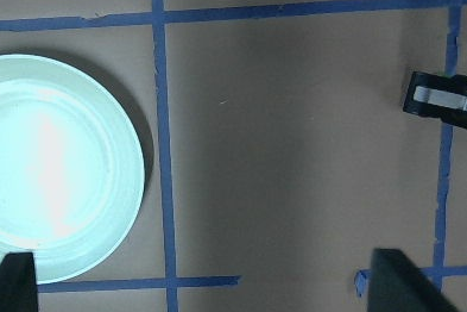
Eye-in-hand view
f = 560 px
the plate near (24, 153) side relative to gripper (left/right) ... left
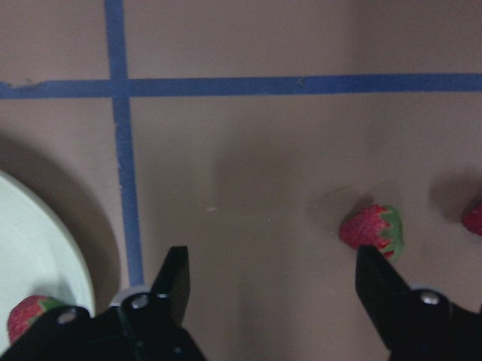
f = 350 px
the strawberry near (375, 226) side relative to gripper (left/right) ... right
